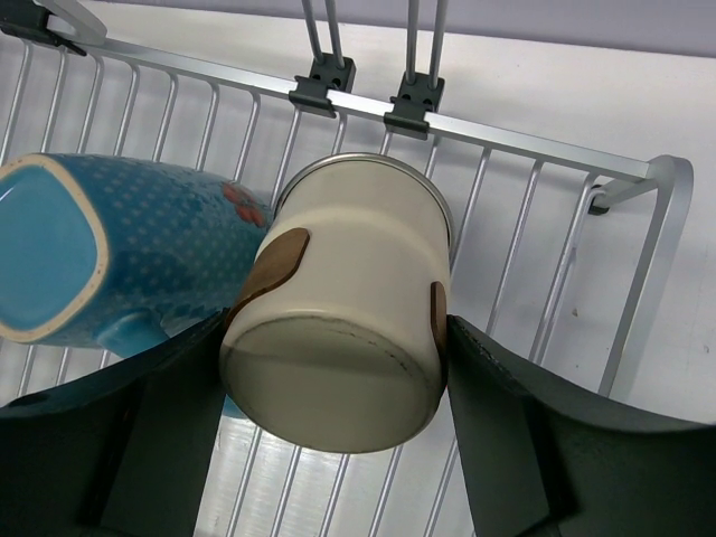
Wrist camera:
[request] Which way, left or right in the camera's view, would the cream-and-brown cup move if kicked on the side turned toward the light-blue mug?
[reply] right
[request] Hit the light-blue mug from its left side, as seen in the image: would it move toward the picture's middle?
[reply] yes
